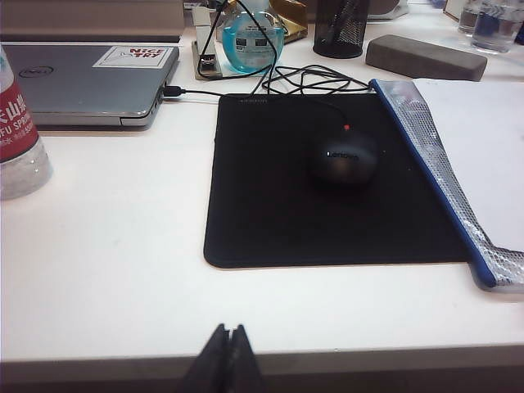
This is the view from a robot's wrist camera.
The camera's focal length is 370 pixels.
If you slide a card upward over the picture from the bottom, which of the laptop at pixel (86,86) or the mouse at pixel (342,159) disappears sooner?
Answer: the mouse
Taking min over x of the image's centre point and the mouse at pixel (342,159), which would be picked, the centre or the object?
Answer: the centre
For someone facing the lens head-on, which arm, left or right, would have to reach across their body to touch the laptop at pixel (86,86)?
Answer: left
